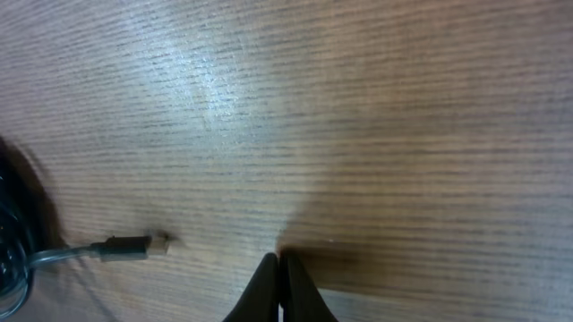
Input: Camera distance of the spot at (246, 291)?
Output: about 6.7 centimetres
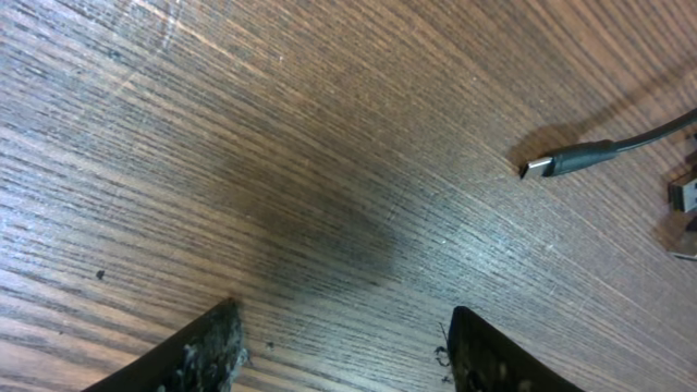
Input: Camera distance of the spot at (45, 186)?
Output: about 7.6 centimetres
